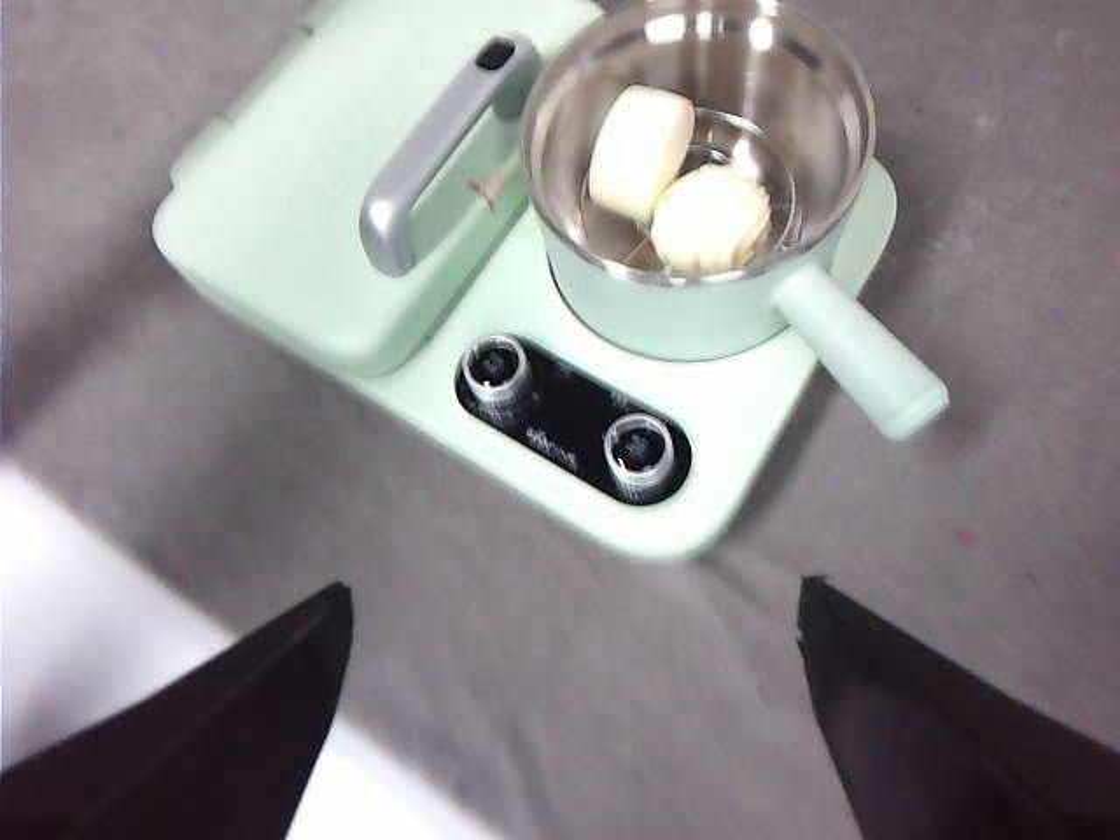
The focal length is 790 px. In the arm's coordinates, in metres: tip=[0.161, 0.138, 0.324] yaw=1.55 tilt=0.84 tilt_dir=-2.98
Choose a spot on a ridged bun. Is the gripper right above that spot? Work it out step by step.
Ridged bun: at (709, 214)
Where the gripper would land: (686, 743)
Gap right in the picture ≈ 0.028 m
Gap up in the picture ≈ 0.214 m
Picture right, in the arm's axes = (cos(yaw), sin(yaw)) = (cos(1.55), sin(1.55)) = (0.021, 1.000)
Picture up, in the arm's axes = (-sin(yaw), cos(yaw)) = (-1.000, 0.021)
Move = gap right × picture right + gap up × picture up = 0.028 × (0.021, 1.000) + 0.214 × (-1.000, 0.021) = (-0.213, 0.032) m
Target = tip + move = (0.161, 0.138) + (-0.213, 0.032) = (-0.052, 0.170) m
Distance to move = √((-0.213)² + 0.032²) = 0.215 m
Lined up (within 0.02 m)? 0.215 ≥ 0.02, so no
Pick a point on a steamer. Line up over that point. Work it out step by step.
Steamer: at (686, 310)
Where the gripper would land: (686, 743)
Gap right in the picture ≈ 0.015 m
Gap up in the picture ≈ 0.170 m
Picture right, in the arm's axes = (cos(yaw), sin(yaw)) = (cos(1.55), sin(1.55)) = (0.021, 1.000)
Picture up, in the arm's axes = (-sin(yaw), cos(yaw)) = (-1.000, 0.021)
Move = gap right × picture right + gap up × picture up = 0.015 × (0.021, 1.000) + 0.170 × (-1.000, 0.021) = (-0.170, 0.019) m
Target = tip + move = (0.161, 0.138) + (-0.170, 0.019) = (-0.009, 0.157) m
Distance to move = √((-0.170)² + 0.019²) = 0.171 m
Lined up already (within 0.02 m)? 0.171 ≥ 0.02, so no
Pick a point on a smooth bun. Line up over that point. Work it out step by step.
Smooth bun: at (634, 151)
Where the gripper would land: (686, 743)
Gap right in the picture ≈ -0.004 m
Gap up in the picture ≈ 0.246 m
Picture right, in the arm's axes = (cos(yaw), sin(yaw)) = (cos(1.55), sin(1.55)) = (0.021, 1.000)
Picture up, in the arm's axes = (-sin(yaw), cos(yaw)) = (-1.000, 0.021)
Move = gap right × picture right + gap up × picture up = -0.004 × (0.021, 1.000) + 0.246 × (-1.000, 0.021) = (-0.246, 0.001) m
Target = tip + move = (0.161, 0.138) + (-0.246, 0.001) = (-0.085, 0.139) m
Distance to move = √((-0.246)² + 0.001²) = 0.246 m
Lined up already (within 0.02 m)? 0.246 ≥ 0.02, so no
